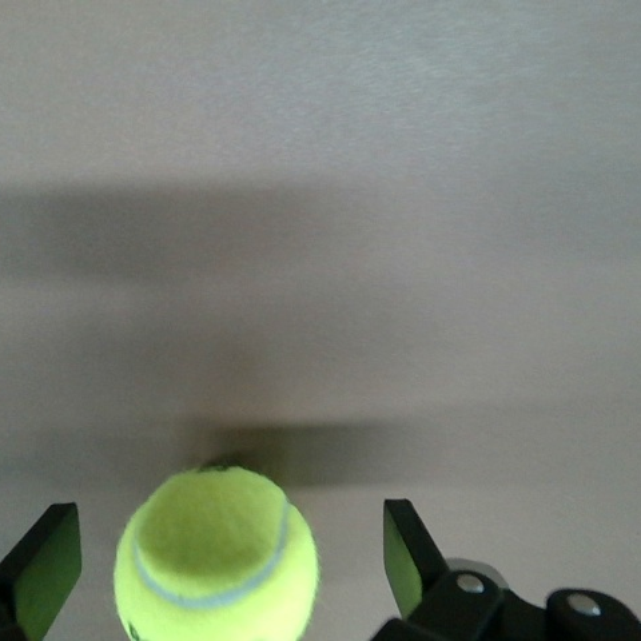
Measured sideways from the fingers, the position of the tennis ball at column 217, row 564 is 0.4 cm to the left.
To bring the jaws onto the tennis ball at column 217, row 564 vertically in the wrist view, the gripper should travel 1.2 cm down.
